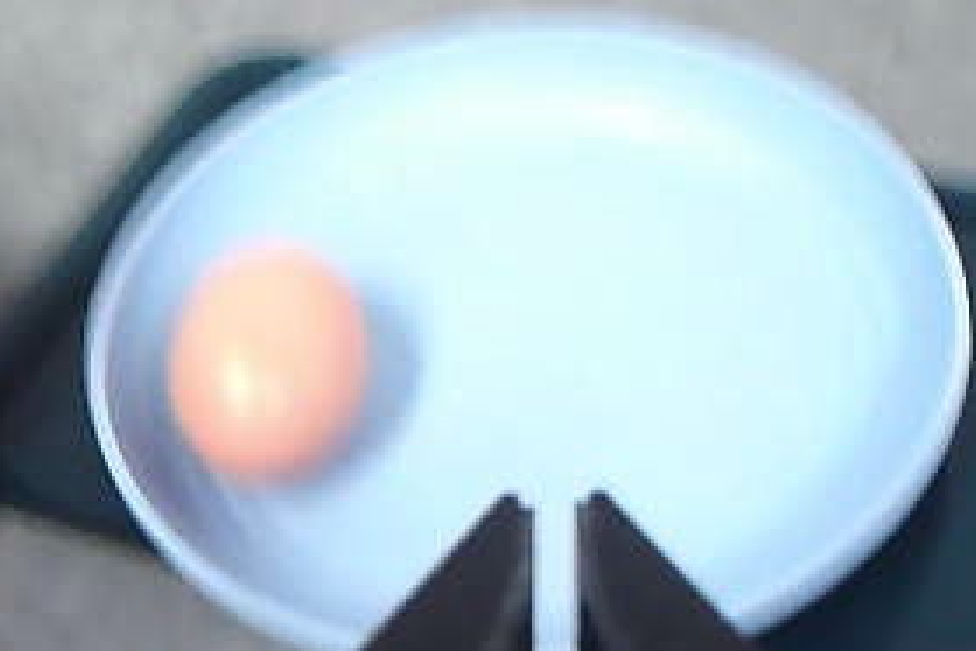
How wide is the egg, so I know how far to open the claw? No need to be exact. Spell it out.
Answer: forty-three millimetres
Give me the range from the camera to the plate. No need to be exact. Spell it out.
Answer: three hundred ninety-four millimetres
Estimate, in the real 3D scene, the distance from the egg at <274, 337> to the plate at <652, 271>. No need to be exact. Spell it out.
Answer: one hundred two millimetres
